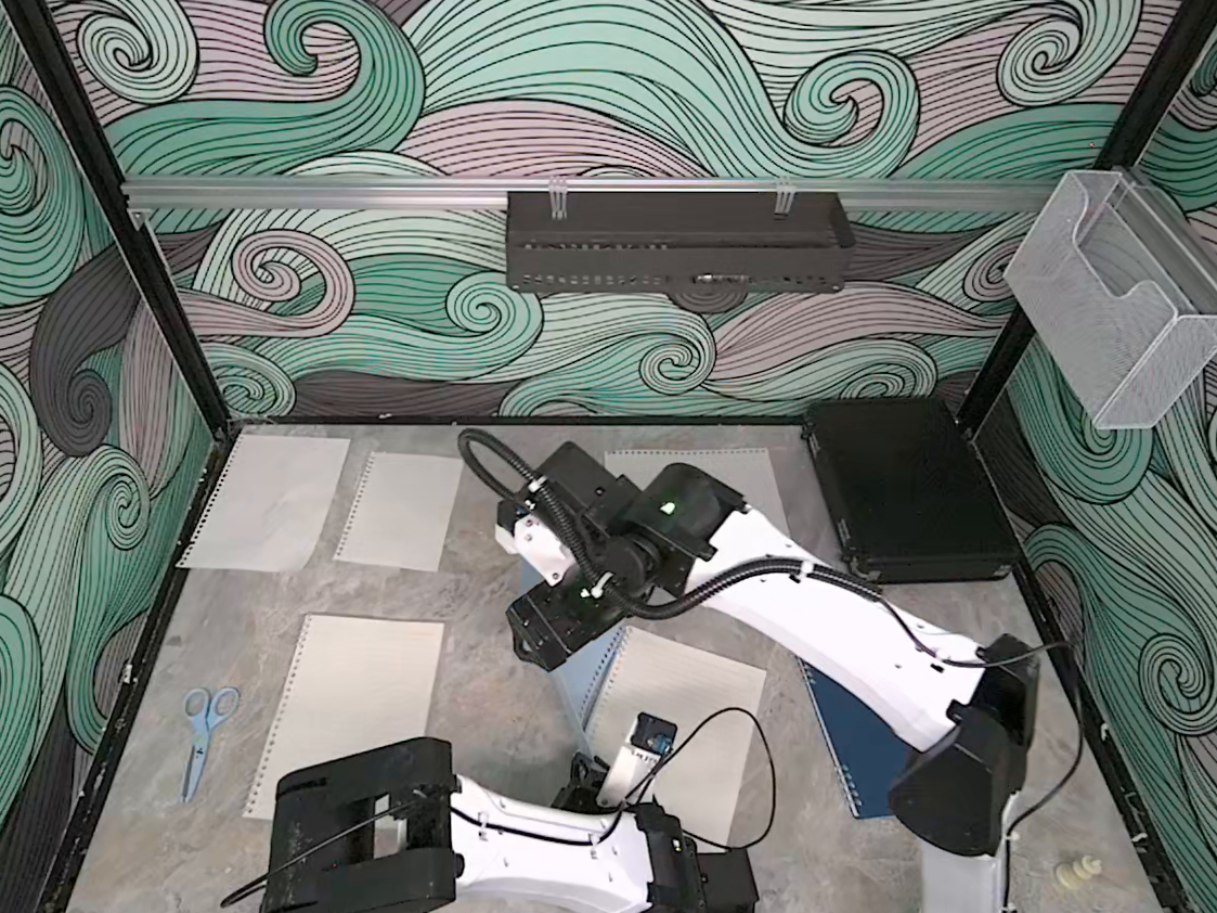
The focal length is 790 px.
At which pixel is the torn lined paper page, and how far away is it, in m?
(270, 504), 1.128 m
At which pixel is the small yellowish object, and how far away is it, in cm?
(1071, 876), 78.9 cm
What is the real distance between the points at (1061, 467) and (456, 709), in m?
0.859
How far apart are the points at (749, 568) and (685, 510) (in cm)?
6.3
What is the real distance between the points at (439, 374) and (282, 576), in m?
0.390
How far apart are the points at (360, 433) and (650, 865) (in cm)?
84.5
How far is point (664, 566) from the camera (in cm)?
53.5
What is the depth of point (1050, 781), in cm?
87.6
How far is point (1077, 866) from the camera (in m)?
0.778
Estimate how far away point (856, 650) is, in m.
0.482
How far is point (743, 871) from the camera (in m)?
0.641
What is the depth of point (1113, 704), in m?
0.959
